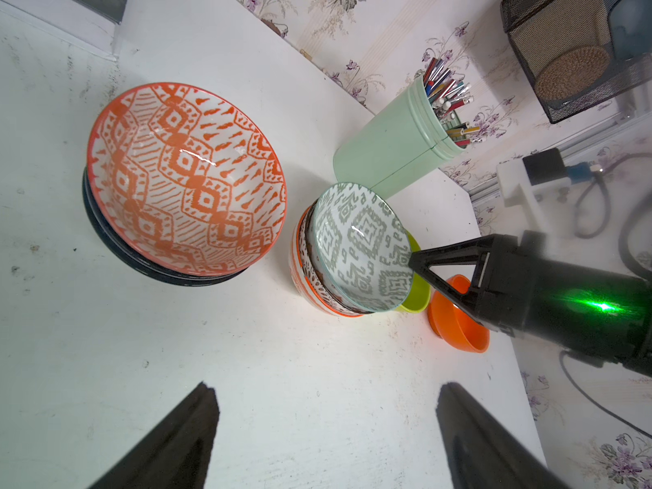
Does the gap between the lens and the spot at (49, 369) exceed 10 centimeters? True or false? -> True.
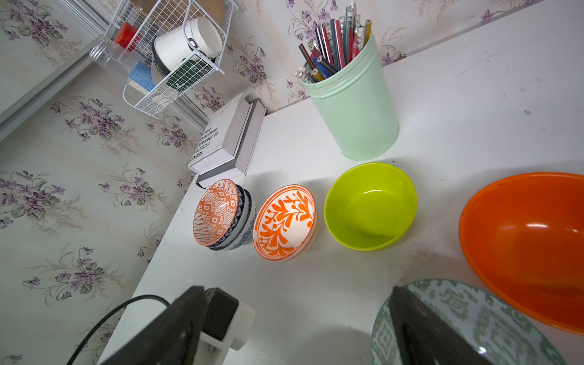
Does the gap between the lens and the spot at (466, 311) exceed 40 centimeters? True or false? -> False.
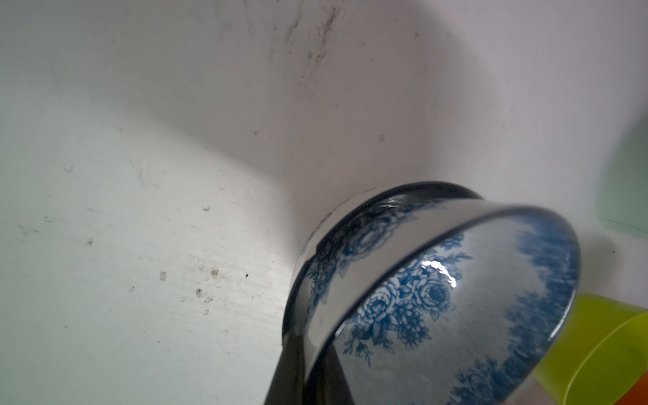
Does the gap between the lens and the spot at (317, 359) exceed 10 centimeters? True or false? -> False.
